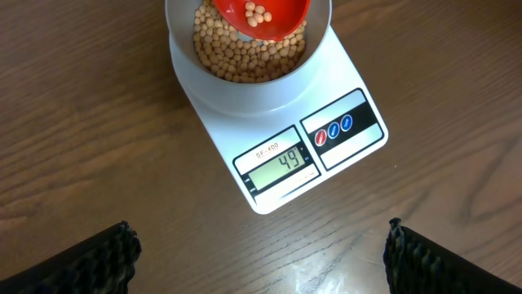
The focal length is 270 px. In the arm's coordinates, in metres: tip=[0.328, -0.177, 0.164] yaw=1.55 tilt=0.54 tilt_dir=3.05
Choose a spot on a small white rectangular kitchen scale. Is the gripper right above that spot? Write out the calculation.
Small white rectangular kitchen scale: pixel (263, 135)
Going straight down, the gripper lands at: (254, 197)
Error right in the picture ≈ 0.008 m
Error up in the picture ≈ 0.058 m
Picture right, in the arm's axes = (cos(yaw), sin(yaw)) = (cos(1.55), sin(1.55)) = (0.021, 1.000)
Picture up, in the arm's axes = (-sin(yaw), cos(yaw)) = (-1.000, 0.021)
Move = error right × picture right + error up × picture up = 0.008 × (0.021, 1.000) + 0.058 × (-1.000, 0.021) = (-0.058, 0.009) m
Target = tip + move = (0.328, -0.177) + (-0.058, 0.009) = (0.270, -0.168) m
Length of the move = √((-0.058)² + 0.009²) = 0.059 m
Lined up (within 0.02 m)? 0.059 ≥ 0.02, so no
